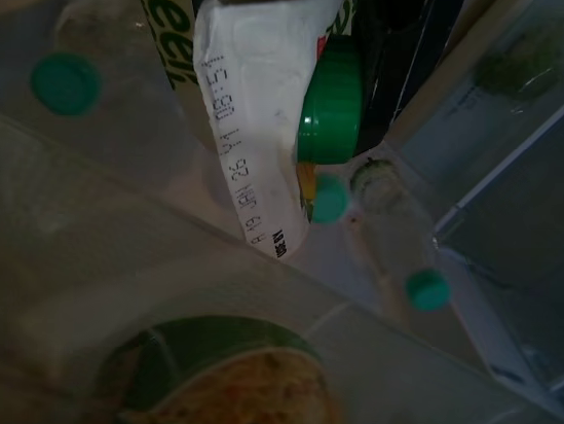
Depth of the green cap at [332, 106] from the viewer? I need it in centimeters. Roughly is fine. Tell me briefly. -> I'd say 7 cm.
